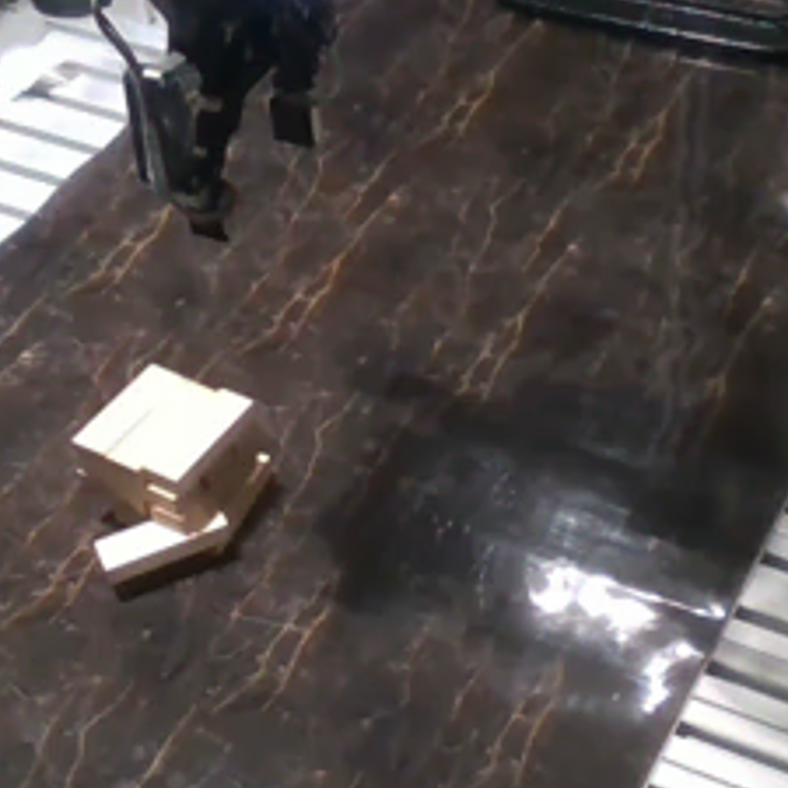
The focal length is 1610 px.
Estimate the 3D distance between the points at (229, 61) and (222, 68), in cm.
0.5
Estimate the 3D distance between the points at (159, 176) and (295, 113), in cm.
11.9
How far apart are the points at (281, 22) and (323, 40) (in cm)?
5.9
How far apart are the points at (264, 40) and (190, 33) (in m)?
0.06
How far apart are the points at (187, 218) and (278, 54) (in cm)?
9.6
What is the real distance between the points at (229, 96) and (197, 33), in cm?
3.5
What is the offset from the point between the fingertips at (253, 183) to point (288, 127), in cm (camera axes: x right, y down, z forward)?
1.6, -3.4, 2.2
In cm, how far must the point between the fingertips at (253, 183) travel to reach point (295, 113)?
4.6
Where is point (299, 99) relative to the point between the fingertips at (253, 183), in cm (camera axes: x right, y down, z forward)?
2.3, -4.5, 0.4
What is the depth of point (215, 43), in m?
0.74
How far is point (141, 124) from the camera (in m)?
0.74
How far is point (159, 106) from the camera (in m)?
0.73
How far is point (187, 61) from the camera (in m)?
0.74
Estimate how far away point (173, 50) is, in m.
0.74
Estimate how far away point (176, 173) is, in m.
0.75
